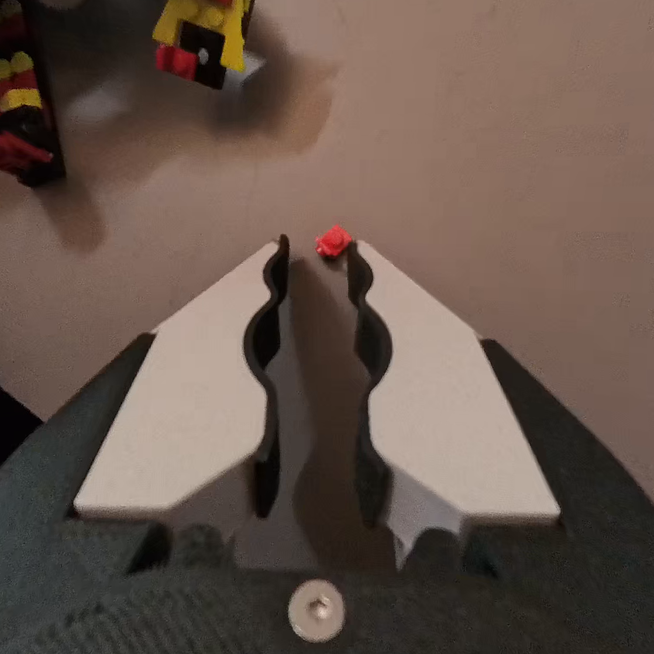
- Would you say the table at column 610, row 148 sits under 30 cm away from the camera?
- yes
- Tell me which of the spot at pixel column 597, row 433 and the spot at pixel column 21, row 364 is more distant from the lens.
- the spot at pixel column 21, row 364
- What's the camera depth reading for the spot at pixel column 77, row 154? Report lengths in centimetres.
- approximately 17.1 cm
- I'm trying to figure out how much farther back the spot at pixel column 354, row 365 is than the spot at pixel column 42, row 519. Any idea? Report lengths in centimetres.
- approximately 9.0 cm
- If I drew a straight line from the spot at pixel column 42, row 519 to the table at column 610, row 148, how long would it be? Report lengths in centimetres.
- approximately 16.9 cm
